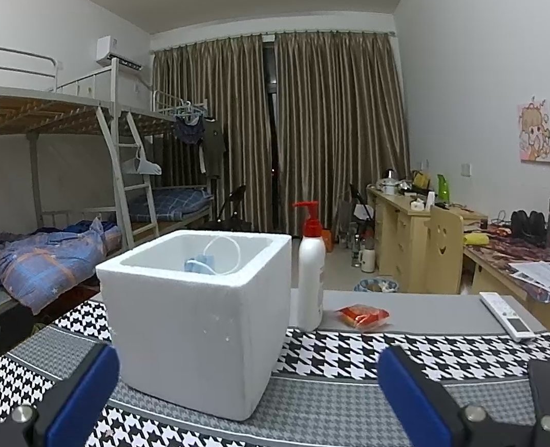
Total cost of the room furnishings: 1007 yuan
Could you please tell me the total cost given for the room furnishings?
1007 yuan

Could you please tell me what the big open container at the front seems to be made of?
White styrofoam

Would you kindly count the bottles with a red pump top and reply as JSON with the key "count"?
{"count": 1}

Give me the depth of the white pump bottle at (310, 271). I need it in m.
I'd say 0.451 m.

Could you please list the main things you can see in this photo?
There is a white open box, a pump bottle, a red packet, a remote, bunk beds, curtains, desks and an air conditioner.

